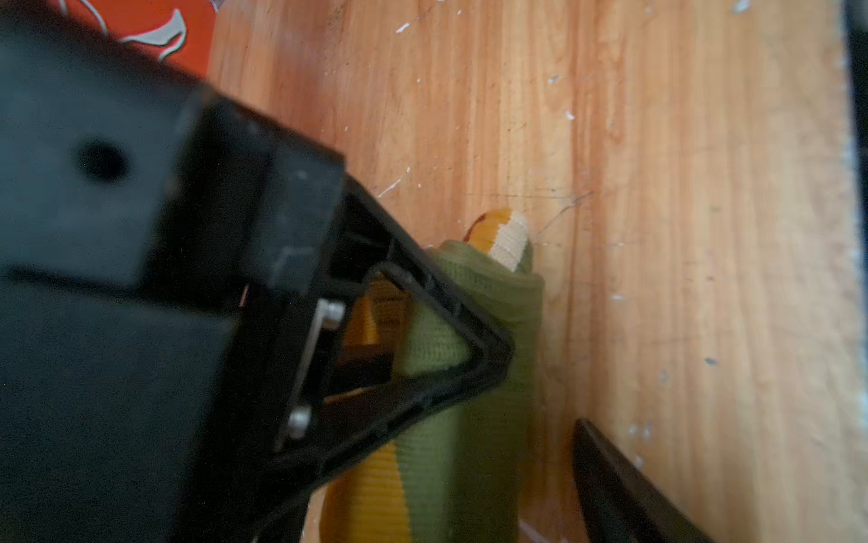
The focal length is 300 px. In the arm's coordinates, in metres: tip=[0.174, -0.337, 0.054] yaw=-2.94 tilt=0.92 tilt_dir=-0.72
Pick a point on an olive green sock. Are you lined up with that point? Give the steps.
Olive green sock: pixel (473, 424)
Going straight down, the gripper lands at: (437, 438)
Error right in the image ≈ 0.006 m
Error up in the image ≈ 0.003 m
Image right, in the arm's axes = (cos(yaw), sin(yaw)) = (cos(-2.94), sin(-2.94)) = (-0.980, -0.200)
Image up, in the arm's axes = (-sin(yaw), cos(yaw)) = (0.200, -0.980)
Move = error right × image right + error up × image up = 0.006 × (-0.980, -0.200) + 0.003 × (0.200, -0.980) = (-0.005, -0.004) m
New position = tip + move = (0.174, -0.337) + (-0.005, -0.004) = (0.169, -0.341) m
Distance to move = √((-0.005)² + (-0.004)²) = 0.006 m
Lined up (within 0.02 m)? 0.006 < 0.02, so yes
